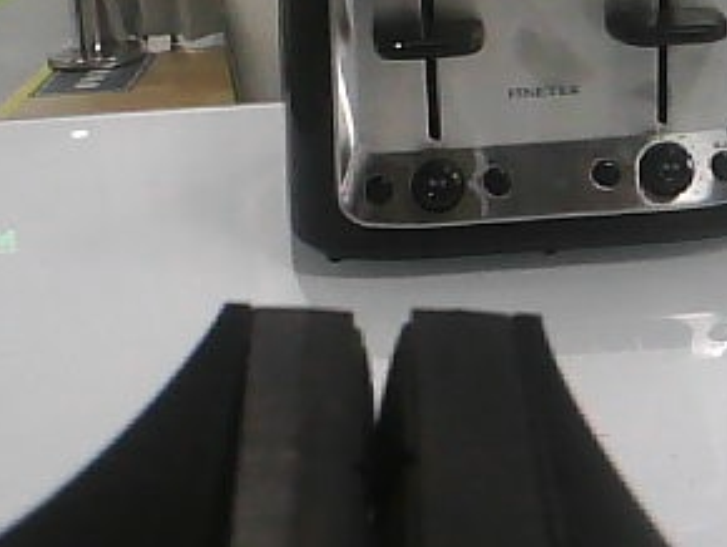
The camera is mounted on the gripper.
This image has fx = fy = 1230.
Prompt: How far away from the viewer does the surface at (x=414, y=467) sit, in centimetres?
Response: Around 9.1 cm

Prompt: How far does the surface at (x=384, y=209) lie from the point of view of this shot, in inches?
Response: Around 24.3 in

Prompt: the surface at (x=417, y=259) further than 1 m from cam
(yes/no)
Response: No

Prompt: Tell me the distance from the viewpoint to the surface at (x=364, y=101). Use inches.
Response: Around 23.7 in

